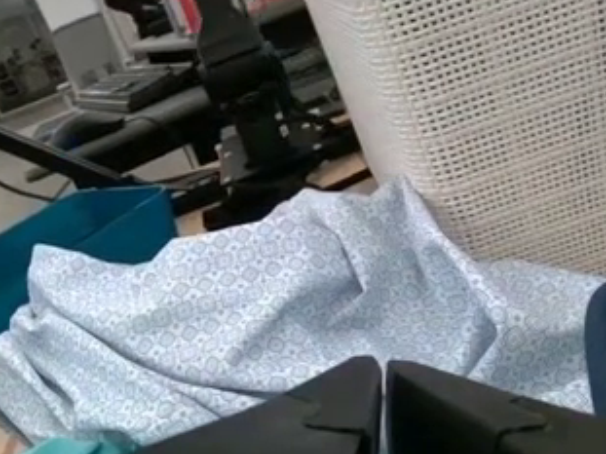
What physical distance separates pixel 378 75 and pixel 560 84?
0.077 meters

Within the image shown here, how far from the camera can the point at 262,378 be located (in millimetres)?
267

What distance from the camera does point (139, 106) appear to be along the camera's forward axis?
3.744 ft

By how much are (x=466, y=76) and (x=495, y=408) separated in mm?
214

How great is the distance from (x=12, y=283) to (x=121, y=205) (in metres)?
0.141

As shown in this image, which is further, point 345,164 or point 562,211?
point 345,164

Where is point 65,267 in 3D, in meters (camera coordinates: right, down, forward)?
(-0.128, 0.023, 0.345)

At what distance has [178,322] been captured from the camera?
290 millimetres

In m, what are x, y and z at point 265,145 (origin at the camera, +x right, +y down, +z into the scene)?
(-0.042, -0.093, 0.741)

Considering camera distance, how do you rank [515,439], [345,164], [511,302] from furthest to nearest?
[345,164]
[511,302]
[515,439]

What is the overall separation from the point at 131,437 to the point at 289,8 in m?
1.099

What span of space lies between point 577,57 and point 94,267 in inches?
10.01

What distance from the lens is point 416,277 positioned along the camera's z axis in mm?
298

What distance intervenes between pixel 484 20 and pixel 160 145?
861mm

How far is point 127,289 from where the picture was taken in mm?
315

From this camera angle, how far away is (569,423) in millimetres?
63

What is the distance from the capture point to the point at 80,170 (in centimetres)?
77.0

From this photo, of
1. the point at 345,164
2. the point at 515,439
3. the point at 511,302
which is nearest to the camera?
the point at 515,439

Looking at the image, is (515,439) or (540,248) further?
(540,248)

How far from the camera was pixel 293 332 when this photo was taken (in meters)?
0.283

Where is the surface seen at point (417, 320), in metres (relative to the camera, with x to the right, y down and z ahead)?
(0.053, 0.043, 0.286)

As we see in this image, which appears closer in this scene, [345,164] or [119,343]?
[119,343]

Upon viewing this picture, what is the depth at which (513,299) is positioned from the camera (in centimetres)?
24.8
